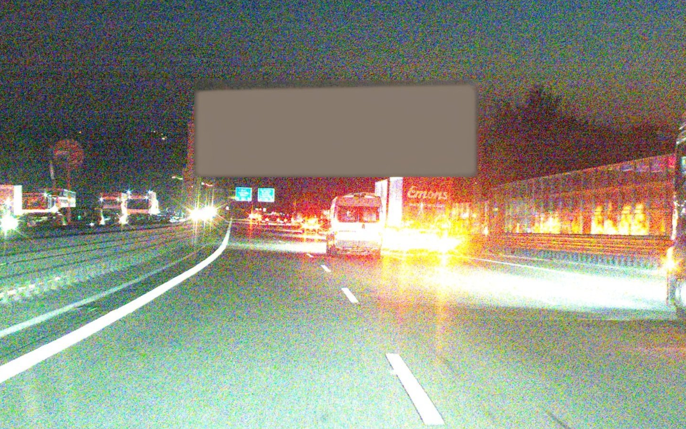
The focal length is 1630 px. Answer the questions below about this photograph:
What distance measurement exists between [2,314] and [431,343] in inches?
251

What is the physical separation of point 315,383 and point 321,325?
26.5 feet

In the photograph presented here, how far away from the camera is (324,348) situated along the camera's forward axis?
1916 centimetres

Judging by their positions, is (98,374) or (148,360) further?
(148,360)

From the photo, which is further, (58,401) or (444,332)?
(444,332)

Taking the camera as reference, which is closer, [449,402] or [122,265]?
[449,402]

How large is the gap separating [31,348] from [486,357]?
5.16 m

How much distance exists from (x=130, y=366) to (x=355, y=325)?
23.2 ft

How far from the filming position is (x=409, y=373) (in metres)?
16.2

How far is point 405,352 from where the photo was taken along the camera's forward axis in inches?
733

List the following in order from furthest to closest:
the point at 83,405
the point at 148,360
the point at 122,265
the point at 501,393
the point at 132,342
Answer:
the point at 122,265 → the point at 132,342 → the point at 148,360 → the point at 501,393 → the point at 83,405

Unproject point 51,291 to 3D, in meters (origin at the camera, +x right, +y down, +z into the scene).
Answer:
(-4.99, 1.31, 28.03)

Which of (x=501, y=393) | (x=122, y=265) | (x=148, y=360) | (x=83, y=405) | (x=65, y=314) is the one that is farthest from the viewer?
(x=122, y=265)

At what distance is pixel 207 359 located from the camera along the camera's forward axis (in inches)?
685

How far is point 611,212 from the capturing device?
232 feet

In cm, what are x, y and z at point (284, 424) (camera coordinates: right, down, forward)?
(-44, 155, 1215)

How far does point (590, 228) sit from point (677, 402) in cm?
6175

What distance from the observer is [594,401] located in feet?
45.6

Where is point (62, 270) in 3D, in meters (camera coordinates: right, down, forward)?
(-4.66, 0.91, 27.19)

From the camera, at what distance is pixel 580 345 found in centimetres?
2007

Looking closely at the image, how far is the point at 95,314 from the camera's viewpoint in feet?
81.2

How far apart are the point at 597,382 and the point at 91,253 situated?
16.9 m

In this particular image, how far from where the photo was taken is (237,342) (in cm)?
1996
